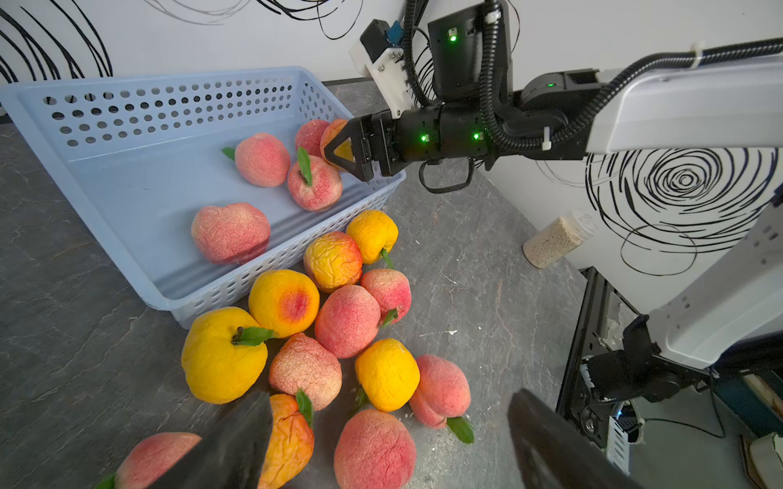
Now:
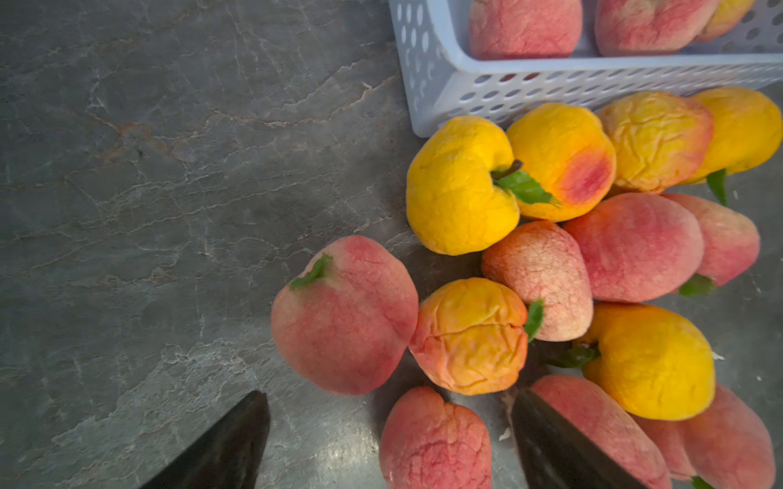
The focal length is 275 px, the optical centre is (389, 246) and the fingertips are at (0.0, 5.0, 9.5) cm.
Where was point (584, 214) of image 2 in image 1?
[315, 317]
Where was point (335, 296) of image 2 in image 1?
out of view
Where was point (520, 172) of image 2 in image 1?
[248, 329]
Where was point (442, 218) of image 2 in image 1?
[206, 386]
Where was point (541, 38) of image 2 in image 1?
[240, 244]
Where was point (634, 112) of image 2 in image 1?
[314, 253]
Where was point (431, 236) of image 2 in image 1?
[210, 398]
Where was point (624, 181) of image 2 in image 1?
[331, 285]
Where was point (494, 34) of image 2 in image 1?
[211, 252]
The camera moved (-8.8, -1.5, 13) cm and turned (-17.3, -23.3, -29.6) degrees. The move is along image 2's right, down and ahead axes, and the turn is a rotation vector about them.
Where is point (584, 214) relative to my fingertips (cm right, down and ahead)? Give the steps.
Match in image 1: (315, 317)
Lens distortion: small
With the camera's turn undone = (315, 317) rotated by (17.3, 23.3, 29.6) degrees = (422, 219)
Disparity in x = 422 - 584 = -162 px
Pixels from centre = 422 - 389 = 33 px
Depth = (focal length · move right - pixels from centre · move ahead) / disparity = (275 · (-8.8) - 33 · 13) / (-162) = (-2420 - 429) / (-162) = -2849 / (-162) = 17.6 cm
Right of the camera = (x - centre x) · depth / focal length = (584 - 389) · 17.6 / 275 = 12.5 cm
Down from the camera = (y - centre y) · depth / focal length = (214 - 246) · 17.6 / 275 = -2.0 cm
Offset = (right, down, depth) - fingertips = (12.5, -2.0, 17.6) - (0.0, 5.0, 9.5) = (12.5, -7.0, 8.1) cm
Between the fingers? no
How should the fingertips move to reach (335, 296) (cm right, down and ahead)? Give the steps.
Match in image 1: out of view, so can't triangulate
Estimated depth ≈ 11.8 cm
Right of the camera = (x - centre x) · depth / focal length = (335 - 389) · 11.8 / 275 = -2.3 cm
Down from the camera = (y - centre y) · depth / focal length = (296 - 246) · 11.8 / 275 = 2.1 cm
Offset = (right, down, depth) - fingertips = (-2.3, 2.1, 11.8) - (0.0, 5.0, 9.5) = (-2.3, -2.9, 2.3) cm
Between the fingers? no
